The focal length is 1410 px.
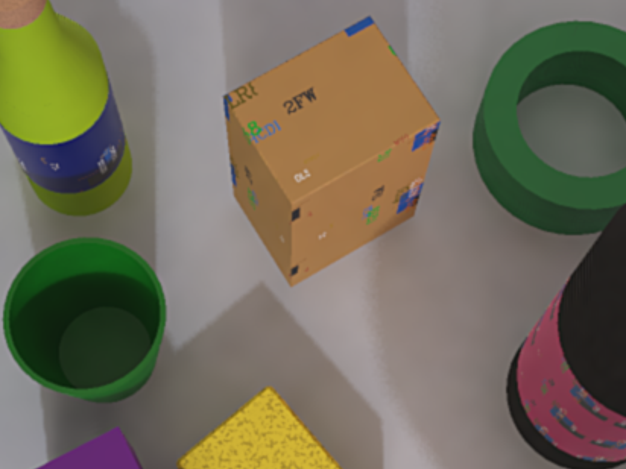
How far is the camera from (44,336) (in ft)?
2.478

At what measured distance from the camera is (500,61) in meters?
0.789

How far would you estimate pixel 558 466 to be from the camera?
77.0 centimetres

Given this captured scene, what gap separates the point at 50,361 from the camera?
2.487ft

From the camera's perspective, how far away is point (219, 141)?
0.823 meters

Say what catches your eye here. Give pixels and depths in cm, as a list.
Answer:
- cup (85, 319): 78.6 cm

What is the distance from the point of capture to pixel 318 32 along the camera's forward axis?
84.5 centimetres
